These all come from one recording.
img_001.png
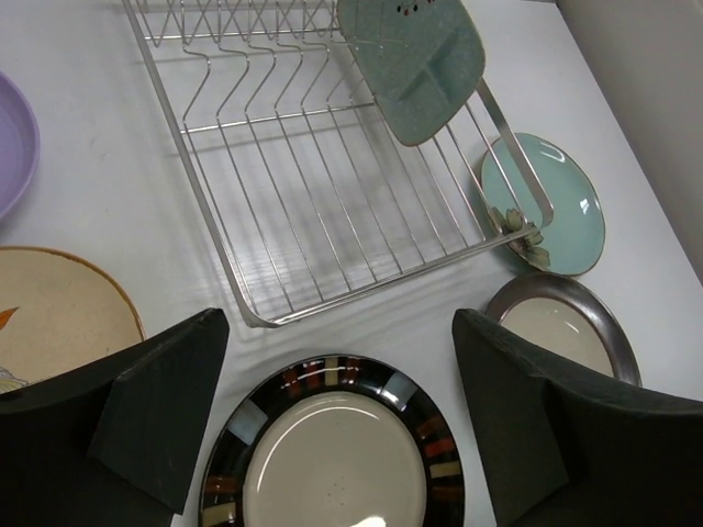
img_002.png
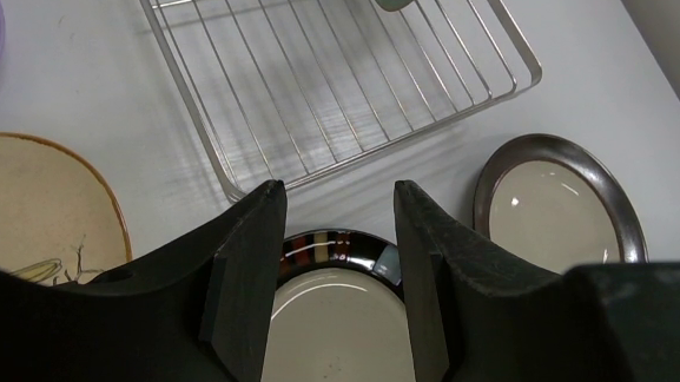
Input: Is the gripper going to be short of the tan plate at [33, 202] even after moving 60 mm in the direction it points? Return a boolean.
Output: true
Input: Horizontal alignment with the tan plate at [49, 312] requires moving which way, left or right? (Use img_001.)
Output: left
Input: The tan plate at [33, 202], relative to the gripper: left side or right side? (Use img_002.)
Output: left
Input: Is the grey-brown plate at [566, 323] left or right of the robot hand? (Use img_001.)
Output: right
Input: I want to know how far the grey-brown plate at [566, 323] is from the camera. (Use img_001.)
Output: about 496 mm
